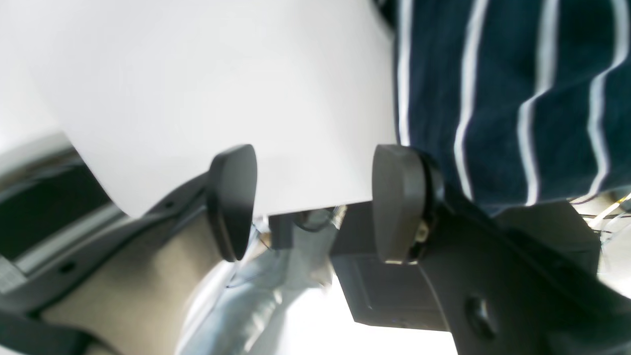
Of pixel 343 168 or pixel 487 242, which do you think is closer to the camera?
pixel 487 242

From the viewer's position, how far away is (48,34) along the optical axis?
0.221 metres

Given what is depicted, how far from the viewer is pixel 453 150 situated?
145mm

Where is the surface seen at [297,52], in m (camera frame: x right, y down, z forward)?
(-0.010, -0.071, 0.156)

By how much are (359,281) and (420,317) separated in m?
0.147

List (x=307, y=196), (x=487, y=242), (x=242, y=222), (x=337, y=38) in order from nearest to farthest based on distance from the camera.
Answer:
(x=487, y=242)
(x=242, y=222)
(x=337, y=38)
(x=307, y=196)

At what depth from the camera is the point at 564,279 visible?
5.0 cm

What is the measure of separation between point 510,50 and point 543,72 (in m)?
0.017

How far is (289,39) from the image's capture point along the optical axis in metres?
0.154

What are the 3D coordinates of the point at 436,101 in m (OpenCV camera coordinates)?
(0.062, -0.039, 0.139)

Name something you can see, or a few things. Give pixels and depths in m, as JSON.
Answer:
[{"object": "shirt", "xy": [523, 95], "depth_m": 0.124}]

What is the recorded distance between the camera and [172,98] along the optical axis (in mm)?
204

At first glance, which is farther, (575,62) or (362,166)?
(362,166)

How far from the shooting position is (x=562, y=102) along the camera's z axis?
0.122 metres

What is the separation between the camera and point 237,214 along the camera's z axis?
94 mm

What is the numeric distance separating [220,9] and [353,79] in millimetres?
89

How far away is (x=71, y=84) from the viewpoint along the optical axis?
237 millimetres

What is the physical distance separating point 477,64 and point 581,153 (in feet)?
0.219
